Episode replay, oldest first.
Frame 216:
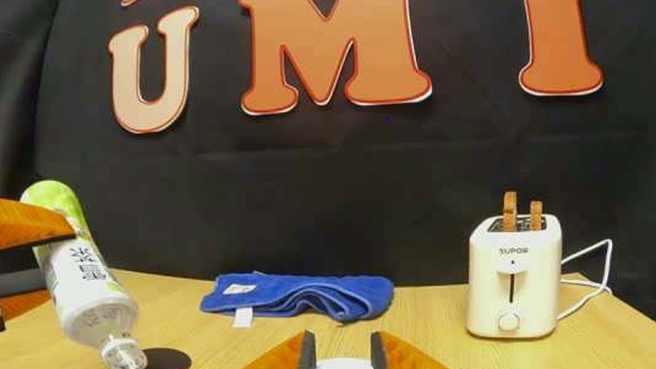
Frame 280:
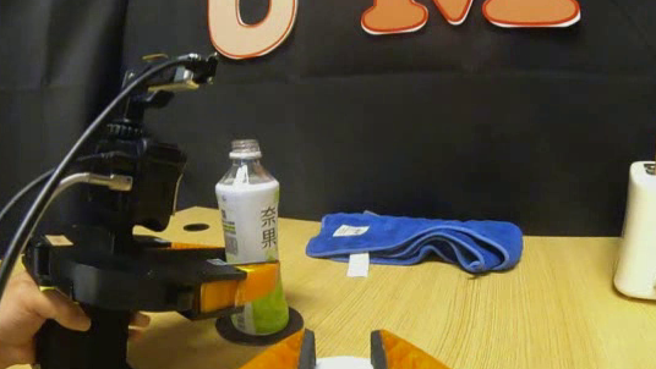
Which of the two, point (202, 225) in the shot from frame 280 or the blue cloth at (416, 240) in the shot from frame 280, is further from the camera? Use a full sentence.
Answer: Of point (202, 225) in the shot from frame 280 and the blue cloth at (416, 240) in the shot from frame 280, the more remote from the camera is point (202, 225) in the shot from frame 280.
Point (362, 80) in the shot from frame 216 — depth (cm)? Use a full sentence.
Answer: Judging by eye, point (362, 80) in the shot from frame 216 is 64.9 cm from the camera.
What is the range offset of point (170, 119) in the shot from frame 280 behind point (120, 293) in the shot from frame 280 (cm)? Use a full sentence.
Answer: From the viewpoint, point (170, 119) in the shot from frame 280 is farther than point (120, 293) in the shot from frame 280 by approximately 73.3 cm.
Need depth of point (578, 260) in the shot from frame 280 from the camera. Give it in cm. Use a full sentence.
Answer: The estimated depth of point (578, 260) in the shot from frame 280 from the camera is 46.5 cm.
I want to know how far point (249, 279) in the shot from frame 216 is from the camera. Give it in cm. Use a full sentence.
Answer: The depth at point (249, 279) in the shot from frame 216 is 75.6 cm.
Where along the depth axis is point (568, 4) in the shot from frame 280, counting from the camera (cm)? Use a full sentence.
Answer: Point (568, 4) in the shot from frame 280 has a depth from the camera of 43.1 cm.
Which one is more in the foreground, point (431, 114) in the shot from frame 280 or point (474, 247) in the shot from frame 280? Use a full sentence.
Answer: Of point (431, 114) in the shot from frame 280 and point (474, 247) in the shot from frame 280, the camera is closer to point (474, 247) in the shot from frame 280.
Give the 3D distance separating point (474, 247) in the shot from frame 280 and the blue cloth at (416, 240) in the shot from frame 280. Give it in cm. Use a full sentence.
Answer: Going straight from point (474, 247) in the shot from frame 280 to the blue cloth at (416, 240) in the shot from frame 280 covers 9.2 cm.
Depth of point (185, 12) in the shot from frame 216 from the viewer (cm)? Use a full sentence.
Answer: The camera is separated from point (185, 12) in the shot from frame 216 by 76.8 cm.
